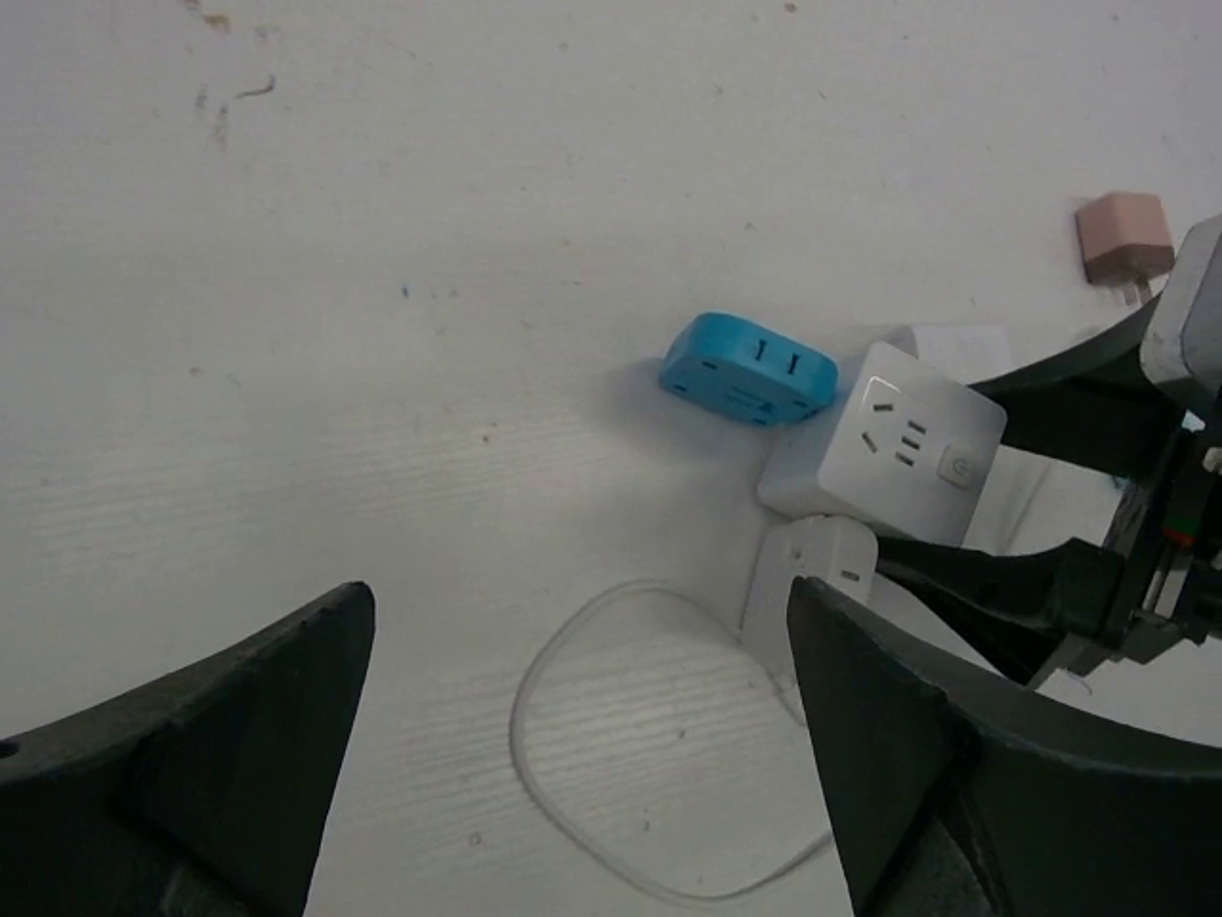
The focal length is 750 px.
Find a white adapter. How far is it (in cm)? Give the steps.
Position in the image: (898, 457)
Endpoints: (813, 418), (977, 500)
Apparent size = √((977 − 813)² + (500 − 418)²) = 183 px
Real size ≈ 6.3 cm
Distance = focal length × real size ÷ apparent size = 750 × 6.3 ÷ 183 = 25.8 cm
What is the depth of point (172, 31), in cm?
26.5
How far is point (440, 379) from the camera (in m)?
0.280
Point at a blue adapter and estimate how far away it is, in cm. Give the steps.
Position in the image: (728, 363)
Endpoints: (674, 341), (821, 407)
Apparent size = √((821 − 674)² + (407 − 341)²) = 161 px
Real size ≈ 5.6 cm
Distance = focal length × real size ÷ apparent size = 750 × 5.6 ÷ 161 = 26.1 cm
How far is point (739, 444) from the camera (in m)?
0.322
